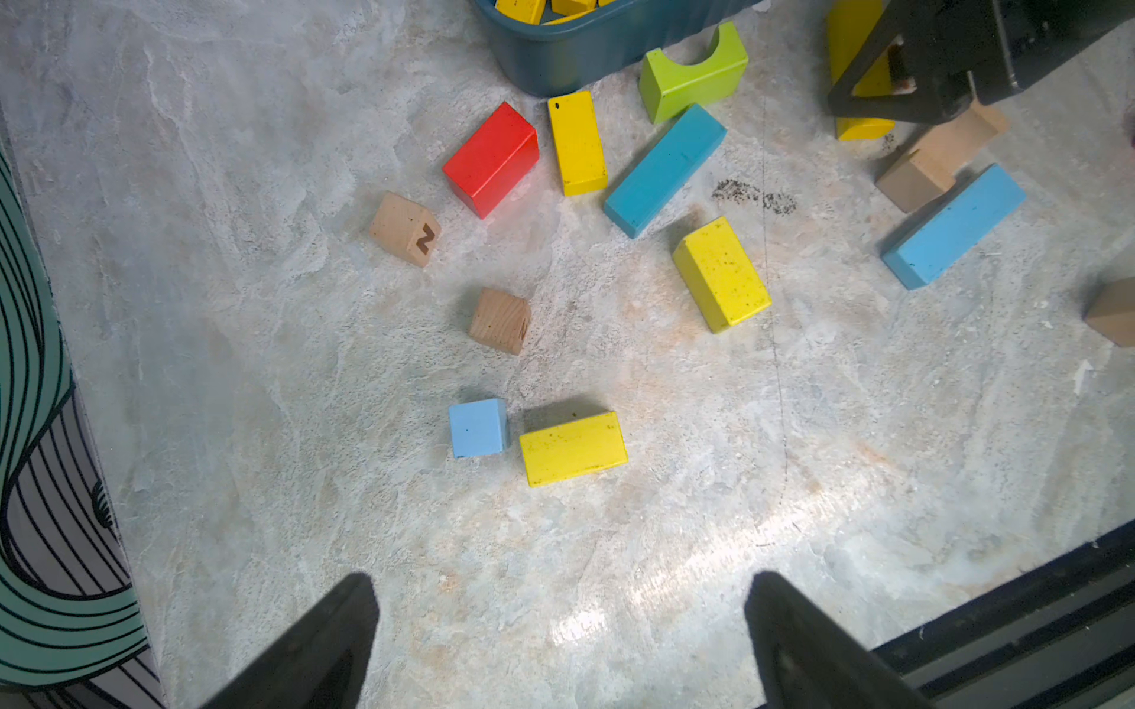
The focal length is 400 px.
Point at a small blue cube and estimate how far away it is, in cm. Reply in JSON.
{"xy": [479, 429], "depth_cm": 23.0}
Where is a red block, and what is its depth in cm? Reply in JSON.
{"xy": [492, 159], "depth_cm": 24.7}
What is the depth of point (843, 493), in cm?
24.8
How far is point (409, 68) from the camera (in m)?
0.288
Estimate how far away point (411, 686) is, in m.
0.244
